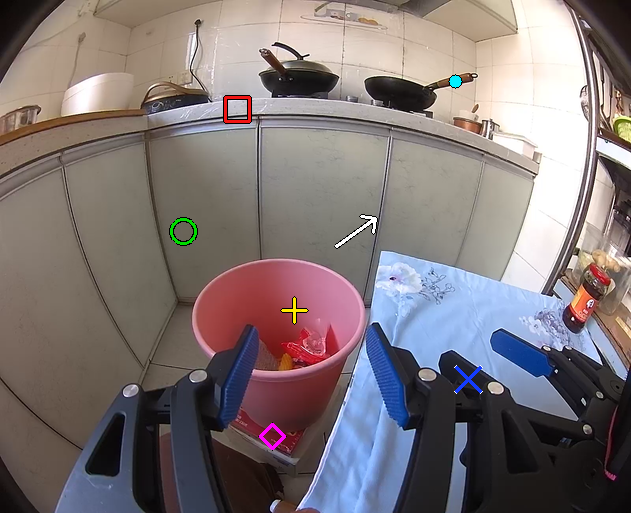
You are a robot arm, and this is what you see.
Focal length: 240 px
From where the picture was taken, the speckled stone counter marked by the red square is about 0.552 m away.
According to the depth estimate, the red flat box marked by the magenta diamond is 0.349 m from the camera.
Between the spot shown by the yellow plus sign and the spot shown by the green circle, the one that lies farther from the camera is the spot shown by the green circle.
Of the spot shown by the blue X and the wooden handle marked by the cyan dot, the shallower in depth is the spot shown by the blue X.
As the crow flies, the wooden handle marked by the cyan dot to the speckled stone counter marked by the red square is 0.728 m.
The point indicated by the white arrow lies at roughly 0.784 m from the camera.
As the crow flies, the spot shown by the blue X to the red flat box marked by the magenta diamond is 0.376 m.
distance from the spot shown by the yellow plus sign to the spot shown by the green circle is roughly 0.566 m
